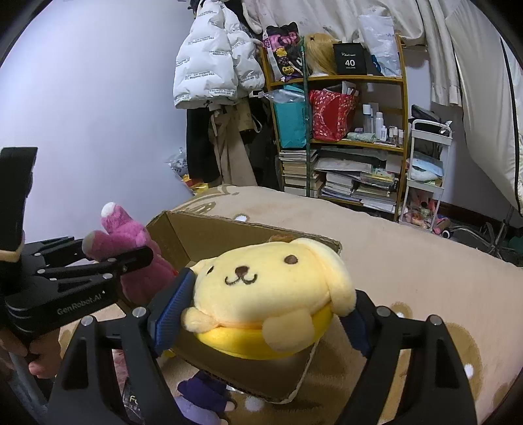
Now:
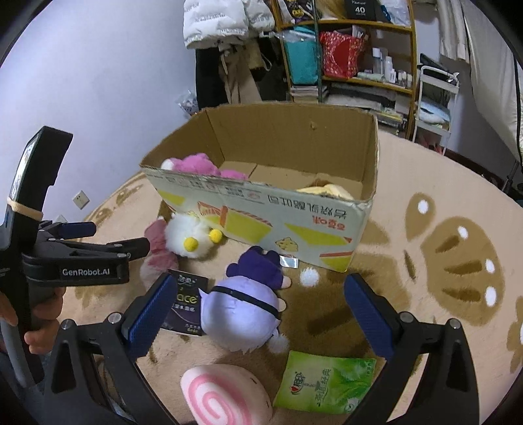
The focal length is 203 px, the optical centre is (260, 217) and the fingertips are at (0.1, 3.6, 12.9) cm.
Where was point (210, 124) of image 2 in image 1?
[170, 225]
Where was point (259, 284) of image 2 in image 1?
[201, 409]
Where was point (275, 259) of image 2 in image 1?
[220, 386]
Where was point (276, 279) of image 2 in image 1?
[218, 405]
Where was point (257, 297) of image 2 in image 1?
[198, 420]
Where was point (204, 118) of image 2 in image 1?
[164, 219]
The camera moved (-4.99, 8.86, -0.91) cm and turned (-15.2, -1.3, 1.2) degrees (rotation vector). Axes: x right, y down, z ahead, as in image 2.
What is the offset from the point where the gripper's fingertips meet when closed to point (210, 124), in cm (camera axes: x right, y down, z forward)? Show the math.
Match in image 1: (170, 225)
Lens distortion: too large to triangulate
Estimated depth ≈ 29.2 cm
Right of the camera ≈ -8.0 cm
Down from the camera ≈ -14.8 cm
Offset = (right, down, depth) - fingertips = (-8.0, -14.8, 29.2) - (0.1, 3.6, 12.9) = (-8.1, -18.4, 16.3) cm
Would closing now pinch that exact spot? no
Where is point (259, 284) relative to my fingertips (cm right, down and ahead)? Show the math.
Match in image 1: (201, 409)
Lens distortion: too large to triangulate
Estimated depth ≈ 17.2 cm
Right of the camera ≈ -0.1 cm
Down from the camera ≈ 6.0 cm
Offset = (right, down, depth) - fingertips = (-0.1, 6.0, 17.2) - (0.1, 3.6, 12.9) = (-0.2, 2.4, 4.3) cm
Would closing now pinch that exact spot? no
